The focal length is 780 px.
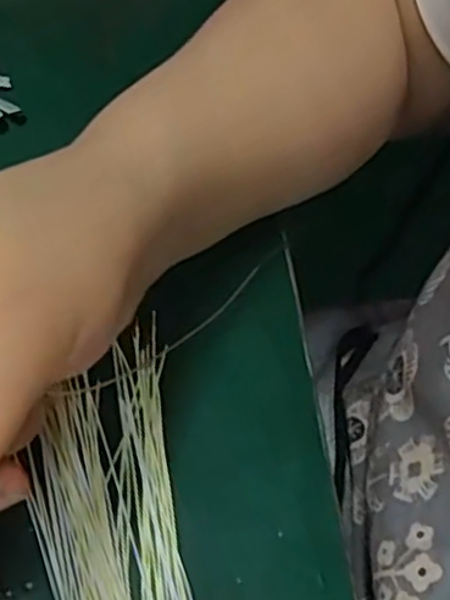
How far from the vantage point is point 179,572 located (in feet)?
0.734

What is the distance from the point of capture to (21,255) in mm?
166

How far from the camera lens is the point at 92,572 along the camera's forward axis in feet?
0.708

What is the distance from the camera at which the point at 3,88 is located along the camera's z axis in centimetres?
33.2

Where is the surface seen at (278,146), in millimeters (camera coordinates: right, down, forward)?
(18, -51, 261)

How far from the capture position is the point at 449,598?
22.3 cm

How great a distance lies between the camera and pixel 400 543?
0.797ft

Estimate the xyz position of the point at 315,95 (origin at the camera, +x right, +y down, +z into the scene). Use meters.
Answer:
(0.031, -0.071, 0.271)

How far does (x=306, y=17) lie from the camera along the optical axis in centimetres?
27.8

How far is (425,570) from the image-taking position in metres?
0.232

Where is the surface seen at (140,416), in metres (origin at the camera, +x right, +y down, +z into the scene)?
(-0.027, 0.037, 0.250)

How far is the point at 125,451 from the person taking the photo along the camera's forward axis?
0.242 m
